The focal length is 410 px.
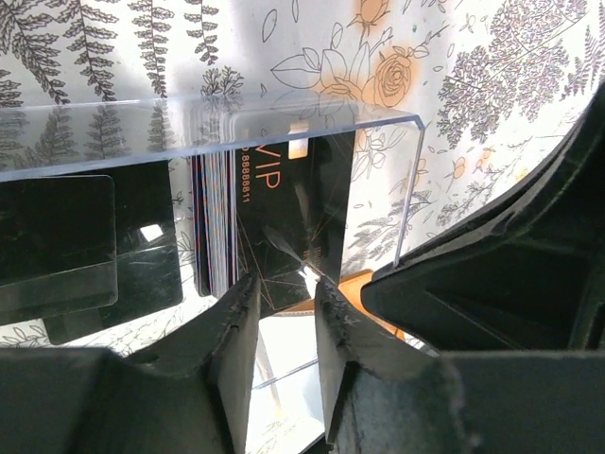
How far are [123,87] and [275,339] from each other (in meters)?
0.16

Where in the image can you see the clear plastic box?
(31,141)

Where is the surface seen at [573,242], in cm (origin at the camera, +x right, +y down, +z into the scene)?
(6.3, 0.4, 9.6)

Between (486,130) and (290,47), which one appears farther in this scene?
(486,130)

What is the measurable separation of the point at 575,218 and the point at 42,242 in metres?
0.16

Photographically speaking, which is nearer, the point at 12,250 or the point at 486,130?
the point at 12,250

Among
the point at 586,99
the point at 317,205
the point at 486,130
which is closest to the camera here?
the point at 317,205

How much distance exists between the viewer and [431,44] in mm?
214

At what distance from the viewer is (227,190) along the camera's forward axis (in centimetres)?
14.1

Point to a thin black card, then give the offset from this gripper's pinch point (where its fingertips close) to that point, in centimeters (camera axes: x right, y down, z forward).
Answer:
[295, 208], offset (0.4, -2.8, 1.1)

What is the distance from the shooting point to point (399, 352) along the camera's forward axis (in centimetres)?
7.8

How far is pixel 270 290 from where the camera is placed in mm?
171

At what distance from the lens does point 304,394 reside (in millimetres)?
281

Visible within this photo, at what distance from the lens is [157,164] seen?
0.15 m

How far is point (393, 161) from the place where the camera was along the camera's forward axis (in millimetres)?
235

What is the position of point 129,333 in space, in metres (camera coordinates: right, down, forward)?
(-0.077, 0.047, 0.177)

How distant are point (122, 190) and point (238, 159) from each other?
47 millimetres

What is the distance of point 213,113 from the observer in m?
0.14

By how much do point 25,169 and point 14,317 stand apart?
0.291 ft
